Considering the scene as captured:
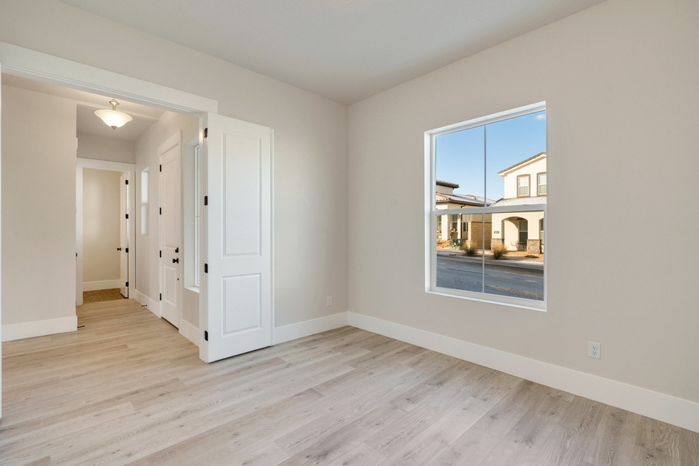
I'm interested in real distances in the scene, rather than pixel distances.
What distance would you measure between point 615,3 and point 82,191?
28.7 ft

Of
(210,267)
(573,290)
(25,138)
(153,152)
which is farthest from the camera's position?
(153,152)

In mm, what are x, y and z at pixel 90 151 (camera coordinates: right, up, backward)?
(-4404, 1391, -5656)

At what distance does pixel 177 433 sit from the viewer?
2163 millimetres

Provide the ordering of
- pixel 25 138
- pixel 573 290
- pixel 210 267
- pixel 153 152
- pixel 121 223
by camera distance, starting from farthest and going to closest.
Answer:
pixel 121 223 > pixel 153 152 > pixel 25 138 > pixel 210 267 > pixel 573 290

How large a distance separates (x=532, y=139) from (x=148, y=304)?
5832 millimetres

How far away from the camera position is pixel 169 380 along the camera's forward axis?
9.57 feet

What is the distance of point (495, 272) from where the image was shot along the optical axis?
3.25 meters

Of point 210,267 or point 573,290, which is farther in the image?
point 210,267

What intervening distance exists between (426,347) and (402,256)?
1.03 metres

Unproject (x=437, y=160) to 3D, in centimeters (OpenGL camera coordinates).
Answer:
(99, 82, -375)

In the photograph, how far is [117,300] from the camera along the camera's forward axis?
614 centimetres

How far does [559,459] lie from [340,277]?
301 centimetres

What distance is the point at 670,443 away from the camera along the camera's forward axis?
2.06 meters

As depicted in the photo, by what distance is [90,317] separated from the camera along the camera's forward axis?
16.1ft

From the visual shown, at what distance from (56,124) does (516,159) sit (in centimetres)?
542

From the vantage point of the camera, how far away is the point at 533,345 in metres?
2.88

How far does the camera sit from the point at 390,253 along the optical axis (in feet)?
13.4

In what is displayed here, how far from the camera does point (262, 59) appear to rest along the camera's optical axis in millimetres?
3339

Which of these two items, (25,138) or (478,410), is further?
(25,138)

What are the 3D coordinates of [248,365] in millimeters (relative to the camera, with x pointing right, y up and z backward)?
(-963, -1267, -3220)

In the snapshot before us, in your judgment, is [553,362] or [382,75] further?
[382,75]

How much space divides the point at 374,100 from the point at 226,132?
192 centimetres
